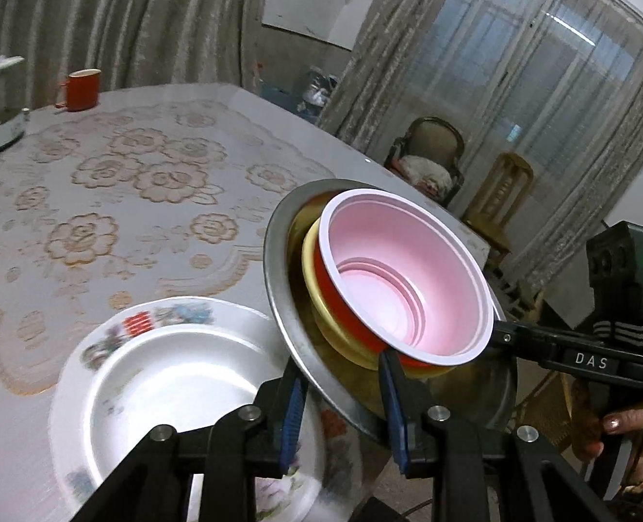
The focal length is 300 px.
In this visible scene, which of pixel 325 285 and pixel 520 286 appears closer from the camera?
pixel 325 285

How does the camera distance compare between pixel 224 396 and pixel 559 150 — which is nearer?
pixel 224 396

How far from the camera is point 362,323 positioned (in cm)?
11.9

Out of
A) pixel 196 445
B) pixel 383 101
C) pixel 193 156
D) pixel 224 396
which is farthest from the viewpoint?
pixel 383 101

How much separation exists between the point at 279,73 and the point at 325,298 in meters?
2.820

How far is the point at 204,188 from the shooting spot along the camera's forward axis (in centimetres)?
38.1

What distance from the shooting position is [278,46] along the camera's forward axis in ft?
6.894

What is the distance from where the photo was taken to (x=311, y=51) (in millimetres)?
2383

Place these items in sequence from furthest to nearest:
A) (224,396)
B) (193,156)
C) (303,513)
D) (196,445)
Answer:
1. (193,156)
2. (224,396)
3. (303,513)
4. (196,445)

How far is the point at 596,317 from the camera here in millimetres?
160

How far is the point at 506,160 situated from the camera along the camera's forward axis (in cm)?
188.8

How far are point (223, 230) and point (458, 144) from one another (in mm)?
2247

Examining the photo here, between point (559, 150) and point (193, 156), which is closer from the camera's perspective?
point (193, 156)

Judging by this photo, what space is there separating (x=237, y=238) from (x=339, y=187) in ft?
0.590

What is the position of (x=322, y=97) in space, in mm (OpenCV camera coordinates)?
(-9, -1543, 2512)

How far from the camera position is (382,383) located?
10.1 cm

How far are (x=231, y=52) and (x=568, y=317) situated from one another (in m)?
3.275

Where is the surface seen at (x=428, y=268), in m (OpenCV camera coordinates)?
(0.074, 0.005, 0.198)

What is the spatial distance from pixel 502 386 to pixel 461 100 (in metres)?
2.527

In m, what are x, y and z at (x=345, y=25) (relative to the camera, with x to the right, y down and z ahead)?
(0.186, -2.330, 2.258)

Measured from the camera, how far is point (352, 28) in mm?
2248

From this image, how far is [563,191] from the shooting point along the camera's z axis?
171.4 centimetres

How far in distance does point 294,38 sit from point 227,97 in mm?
2095
